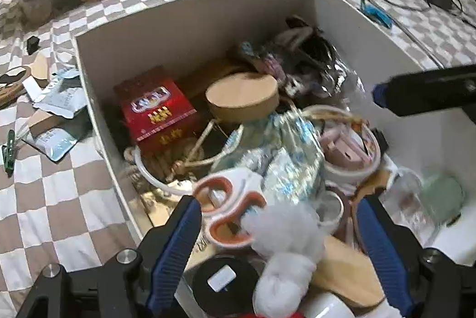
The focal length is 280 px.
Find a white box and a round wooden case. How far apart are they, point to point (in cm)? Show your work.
White box: at (198, 16), depth ≈ 25.0 cm
Round wooden case: at (241, 96), depth ≈ 24.7 cm
Offset in the image plane ≈ 9.2 cm
Depth offset = 25.0 - 24.7 = 0.3 cm
Distance = √(offset in the image plane² + depth offset²) = √(9.2² + 0.3²) = 9.2 cm
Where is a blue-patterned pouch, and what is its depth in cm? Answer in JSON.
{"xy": [284, 153], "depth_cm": 24.6}
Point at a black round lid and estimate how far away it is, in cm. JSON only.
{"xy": [225, 285], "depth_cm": 17.2}
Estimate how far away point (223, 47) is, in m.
0.301
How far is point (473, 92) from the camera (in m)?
0.098
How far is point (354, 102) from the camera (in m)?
0.302
